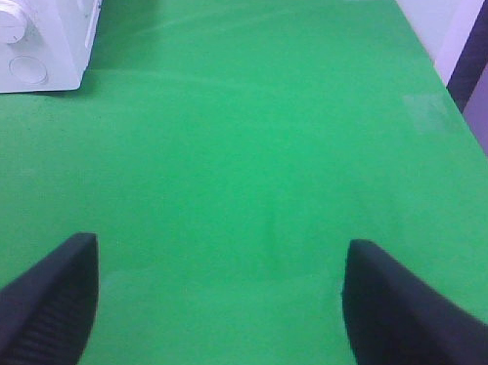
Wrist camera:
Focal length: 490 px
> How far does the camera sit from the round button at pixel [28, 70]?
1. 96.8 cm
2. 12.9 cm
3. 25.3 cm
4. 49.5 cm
4
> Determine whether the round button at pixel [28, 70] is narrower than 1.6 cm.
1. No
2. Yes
1
